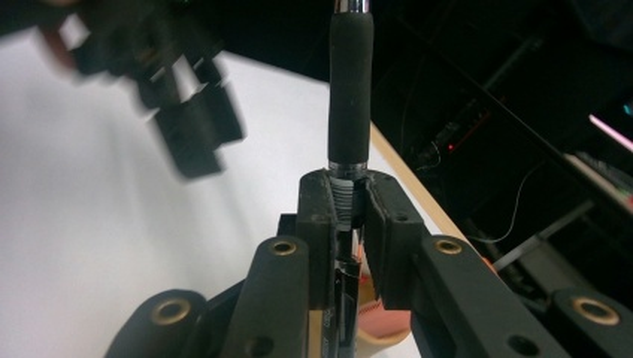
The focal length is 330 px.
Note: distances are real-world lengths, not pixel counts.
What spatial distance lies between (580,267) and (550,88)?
0.799 metres

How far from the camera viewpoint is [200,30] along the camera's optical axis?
0.196 m

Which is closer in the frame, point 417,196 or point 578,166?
point 417,196

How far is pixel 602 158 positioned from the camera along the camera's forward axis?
4.140 feet

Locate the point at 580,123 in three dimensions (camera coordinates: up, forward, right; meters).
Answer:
(0.233, 1.350, 1.107)

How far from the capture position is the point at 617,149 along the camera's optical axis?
1.232 metres

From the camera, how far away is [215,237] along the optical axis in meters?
0.245

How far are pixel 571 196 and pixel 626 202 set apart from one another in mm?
517

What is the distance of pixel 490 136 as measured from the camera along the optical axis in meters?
1.663

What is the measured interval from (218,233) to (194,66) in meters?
0.122

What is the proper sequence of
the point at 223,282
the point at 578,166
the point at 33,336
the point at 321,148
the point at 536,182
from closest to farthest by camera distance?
the point at 33,336, the point at 223,282, the point at 321,148, the point at 578,166, the point at 536,182

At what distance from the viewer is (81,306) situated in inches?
6.71

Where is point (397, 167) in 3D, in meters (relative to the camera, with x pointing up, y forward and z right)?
(0.018, 0.561, 0.141)

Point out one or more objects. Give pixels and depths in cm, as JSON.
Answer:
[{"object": "pen", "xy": [351, 97], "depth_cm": 8.1}]

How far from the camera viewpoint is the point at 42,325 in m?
0.157

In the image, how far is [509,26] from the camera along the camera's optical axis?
4.237 feet

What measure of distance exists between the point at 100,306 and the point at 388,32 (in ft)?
4.783

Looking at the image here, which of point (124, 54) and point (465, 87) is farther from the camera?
point (465, 87)
